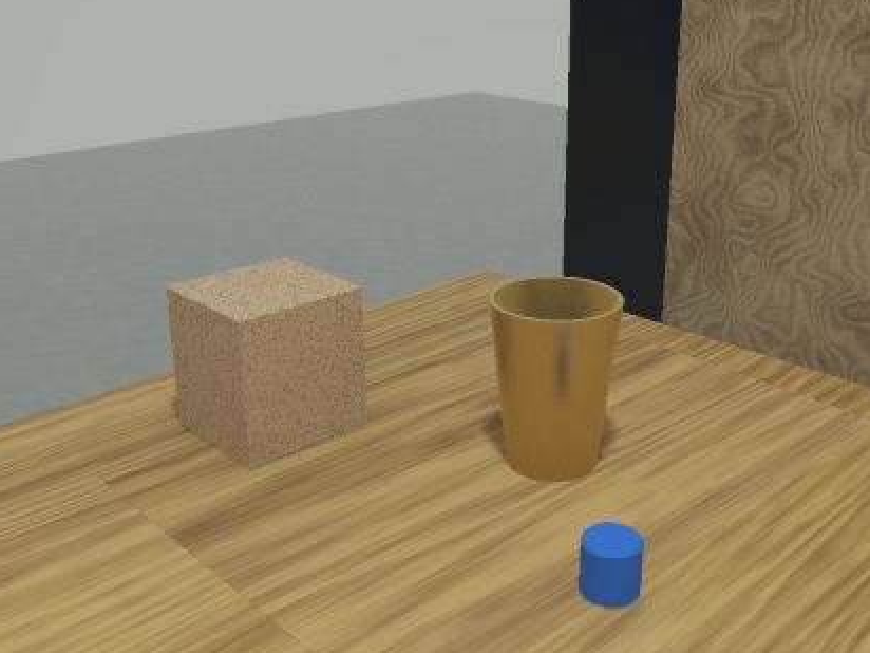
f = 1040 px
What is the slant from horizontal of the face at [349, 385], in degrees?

roughly 90 deg

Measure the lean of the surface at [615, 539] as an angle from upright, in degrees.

roughly 90 deg

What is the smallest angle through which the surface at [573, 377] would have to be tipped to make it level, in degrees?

roughly 83 deg

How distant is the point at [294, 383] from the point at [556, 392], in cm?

roughly 15 cm

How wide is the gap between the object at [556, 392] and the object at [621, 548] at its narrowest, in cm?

roughly 8 cm

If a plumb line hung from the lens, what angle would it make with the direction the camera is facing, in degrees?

roughly 69 deg

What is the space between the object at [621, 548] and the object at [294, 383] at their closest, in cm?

roughly 19 cm

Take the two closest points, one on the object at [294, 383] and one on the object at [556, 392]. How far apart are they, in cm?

roughly 8 cm

